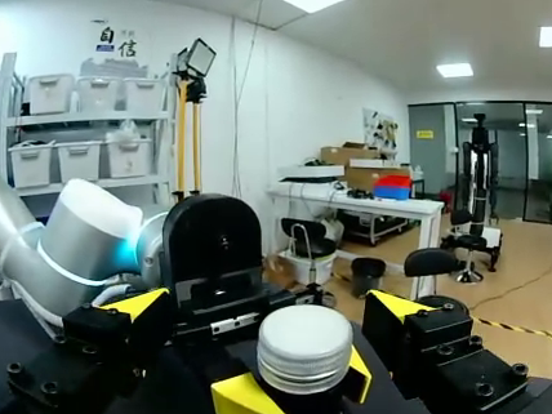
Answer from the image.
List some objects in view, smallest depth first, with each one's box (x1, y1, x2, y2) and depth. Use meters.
- black stool: [404, 248, 462, 277]; 1.098 m
- white shelf: [4, 111, 169, 128]; 1.266 m
- white table: [268, 182, 444, 299]; 1.449 m
- black trash can: [351, 258, 386, 298]; 1.908 m
- cardboard box: [344, 166, 410, 192]; 2.894 m
- cardboard box: [320, 147, 380, 166]; 3.045 m

